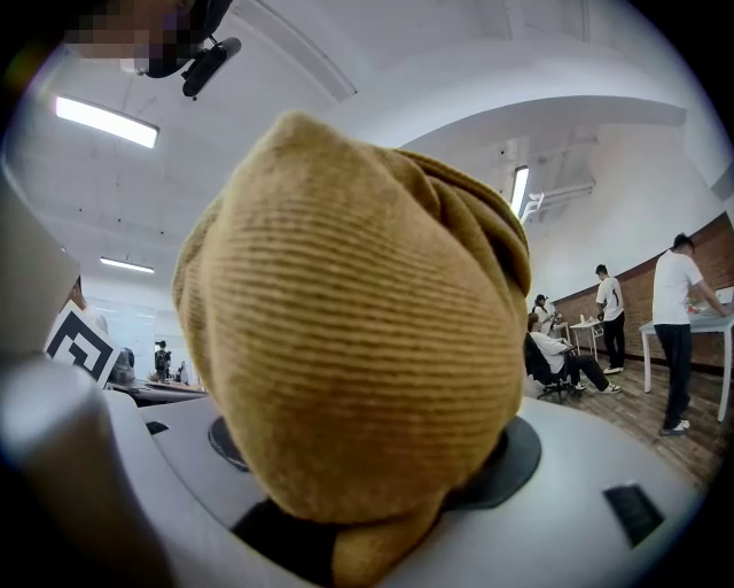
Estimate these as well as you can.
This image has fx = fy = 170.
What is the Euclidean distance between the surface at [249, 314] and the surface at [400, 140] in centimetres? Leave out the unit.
101.5

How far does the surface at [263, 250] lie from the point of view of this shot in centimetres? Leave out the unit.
6.7

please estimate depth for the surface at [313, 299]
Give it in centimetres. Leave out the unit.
6.7

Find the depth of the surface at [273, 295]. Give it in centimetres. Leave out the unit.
6.7

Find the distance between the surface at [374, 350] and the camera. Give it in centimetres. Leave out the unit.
6.6

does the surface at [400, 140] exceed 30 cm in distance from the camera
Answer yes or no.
yes

